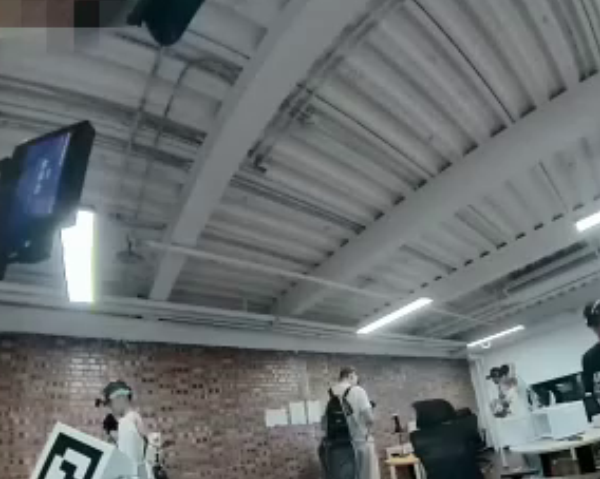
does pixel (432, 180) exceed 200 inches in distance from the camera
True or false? False.
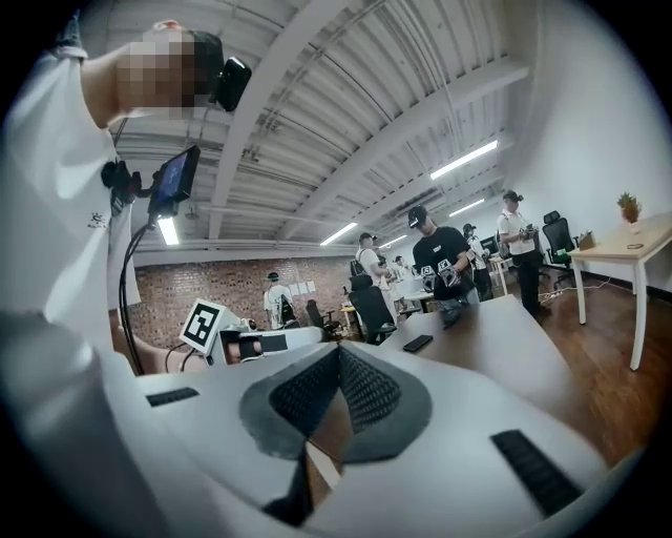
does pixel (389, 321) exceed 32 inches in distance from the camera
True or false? True.
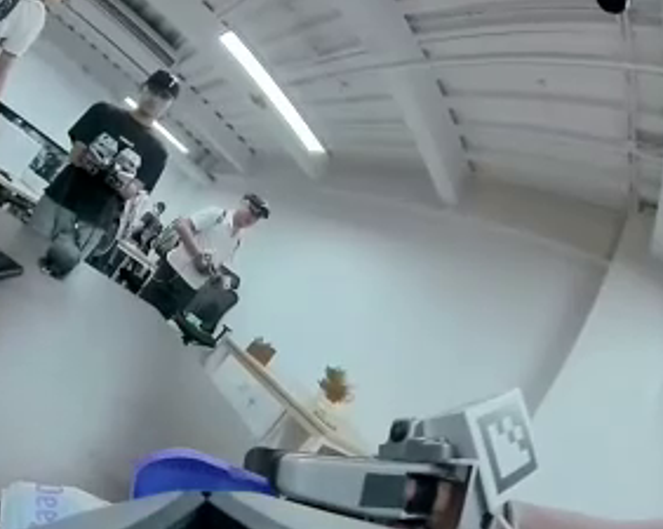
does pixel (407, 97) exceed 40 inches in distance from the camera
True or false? True.
